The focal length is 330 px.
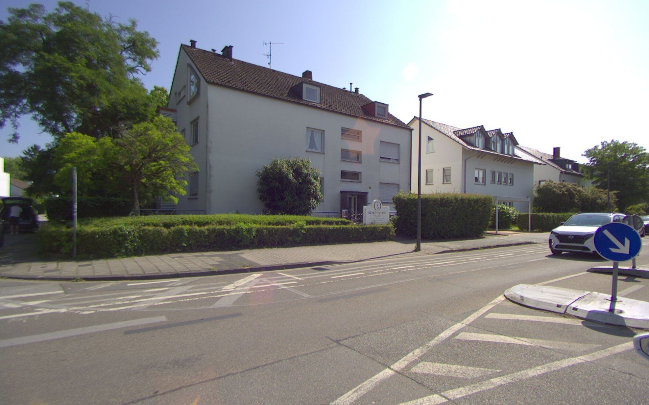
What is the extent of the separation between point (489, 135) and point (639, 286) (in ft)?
92.5

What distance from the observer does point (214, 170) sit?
17085 millimetres

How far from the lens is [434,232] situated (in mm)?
17612

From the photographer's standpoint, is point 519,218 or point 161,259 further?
point 519,218

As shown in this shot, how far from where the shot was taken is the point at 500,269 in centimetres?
921

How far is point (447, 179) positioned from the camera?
3116cm

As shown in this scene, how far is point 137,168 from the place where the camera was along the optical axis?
1193cm

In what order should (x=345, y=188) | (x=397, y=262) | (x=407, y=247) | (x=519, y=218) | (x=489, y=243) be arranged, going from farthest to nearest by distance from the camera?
1. (x=519, y=218)
2. (x=345, y=188)
3. (x=489, y=243)
4. (x=407, y=247)
5. (x=397, y=262)

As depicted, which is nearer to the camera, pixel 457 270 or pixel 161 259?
pixel 457 270

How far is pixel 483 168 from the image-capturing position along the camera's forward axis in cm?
3253

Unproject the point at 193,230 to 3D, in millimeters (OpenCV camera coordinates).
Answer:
(-4354, 796, 10841)

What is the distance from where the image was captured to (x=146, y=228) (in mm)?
10120

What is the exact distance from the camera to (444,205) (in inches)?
695

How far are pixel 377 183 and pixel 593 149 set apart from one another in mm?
36061

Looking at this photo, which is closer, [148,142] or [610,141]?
[148,142]

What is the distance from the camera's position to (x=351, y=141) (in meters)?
22.5

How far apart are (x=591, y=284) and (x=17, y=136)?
95.4 feet

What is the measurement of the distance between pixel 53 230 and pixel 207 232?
4.22m

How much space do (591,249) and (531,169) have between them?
150 feet

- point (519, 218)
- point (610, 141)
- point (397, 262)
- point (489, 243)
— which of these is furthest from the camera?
point (610, 141)

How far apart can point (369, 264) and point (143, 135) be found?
29.1 ft

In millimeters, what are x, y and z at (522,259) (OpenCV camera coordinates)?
(6627, 1787, 11271)

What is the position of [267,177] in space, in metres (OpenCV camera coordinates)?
(-3.08, -1.40, 17.28)
